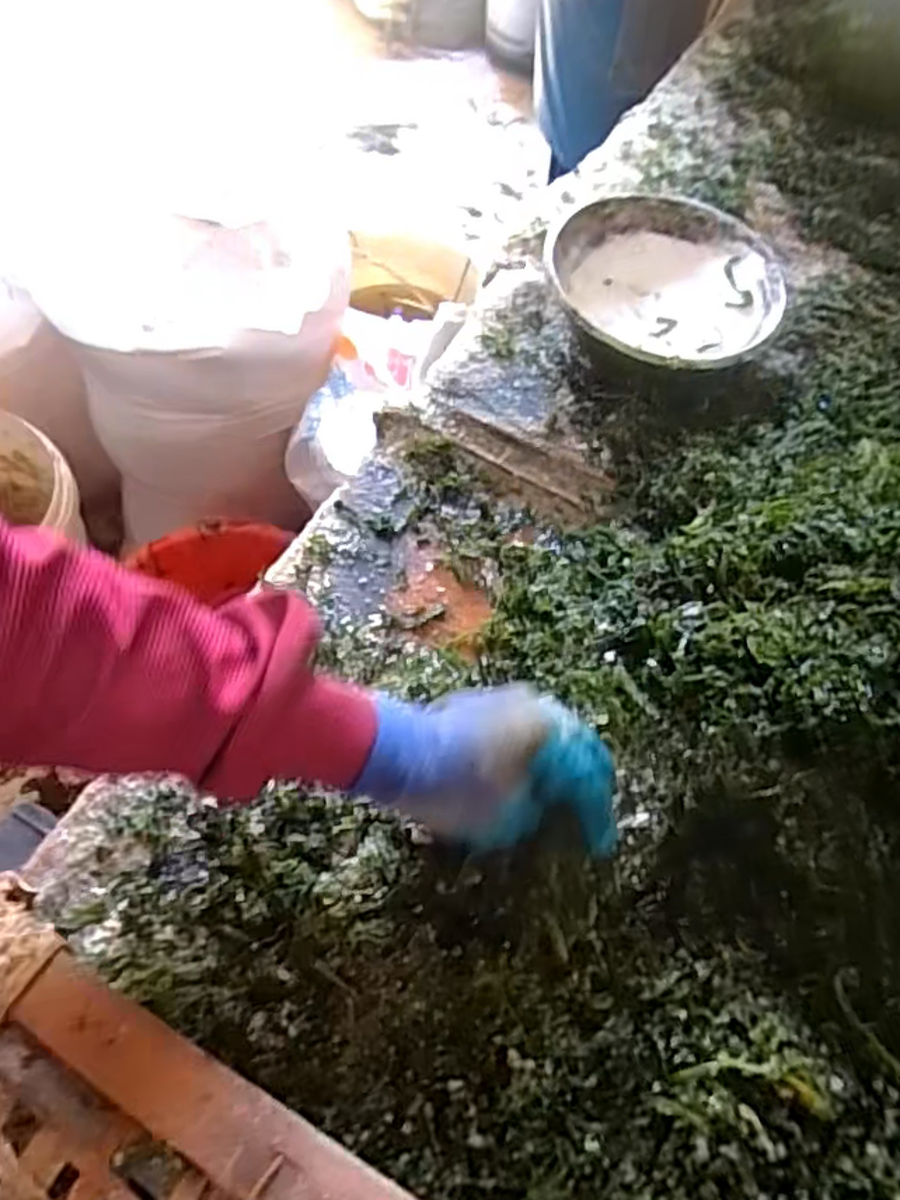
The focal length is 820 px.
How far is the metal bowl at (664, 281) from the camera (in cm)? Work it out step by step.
Edge pixels: (550, 278), (785, 278)
Physical span ≈ 19.8 cm
Span in the image = 785 - 550 = 235 px
Distance = focal length * physical span / span in the image = 820 * 19.8 / 235 = 69.1 cm
